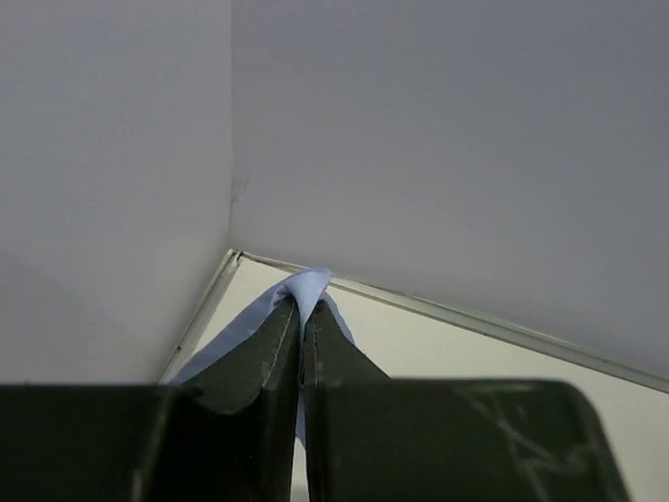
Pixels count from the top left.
Give me the depth of the point at [592, 216].
Answer: 25.8 in.
Please determine whether the point at [91, 111] is closer to the camera than the point at [7, 226]. Reply YES or NO.
Answer: NO.
Which is closest to the camera between the point at [104, 232] and the point at [495, 130]?
Answer: The point at [104, 232].
depth from camera for the point at [70, 311]
Answer: 16.5 in.
Determine the distance from the point at [91, 111] to the point at [495, 130].
Answer: 18.7 in.
What's the distance to the point at [630, 367] from the camera position?
Answer: 34.2 in.
